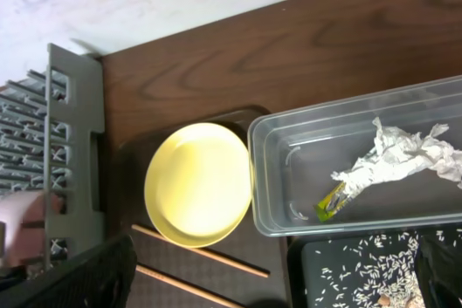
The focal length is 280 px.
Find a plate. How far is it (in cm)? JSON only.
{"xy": [197, 182], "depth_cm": 44.2}
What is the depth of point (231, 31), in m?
0.490
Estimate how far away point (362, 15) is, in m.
0.422
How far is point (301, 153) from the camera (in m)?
0.399
